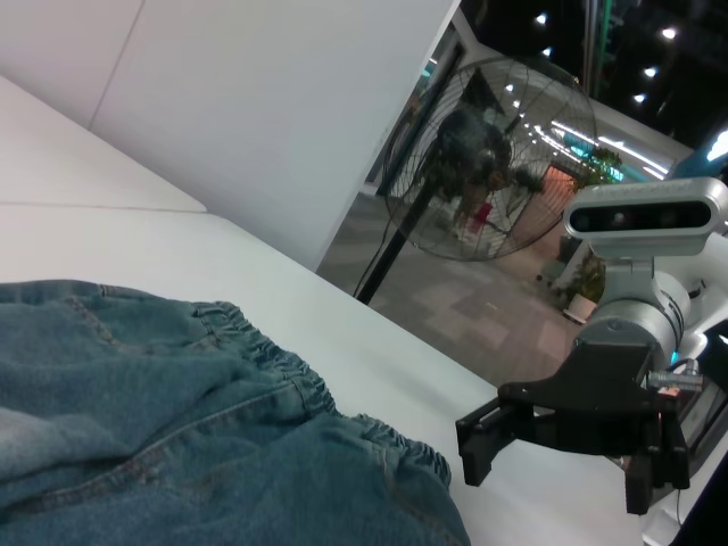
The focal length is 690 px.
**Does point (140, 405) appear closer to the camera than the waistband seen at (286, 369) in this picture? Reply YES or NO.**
YES

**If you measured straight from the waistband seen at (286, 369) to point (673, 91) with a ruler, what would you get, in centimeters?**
Somewhere around 420.3 centimeters.

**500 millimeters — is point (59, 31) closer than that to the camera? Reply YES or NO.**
NO

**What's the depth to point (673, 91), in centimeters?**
Estimated at 404.1 centimeters.

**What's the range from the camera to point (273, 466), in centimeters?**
It's roughly 35.8 centimeters from the lens.

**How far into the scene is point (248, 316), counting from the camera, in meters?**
I'd say 0.599 meters.

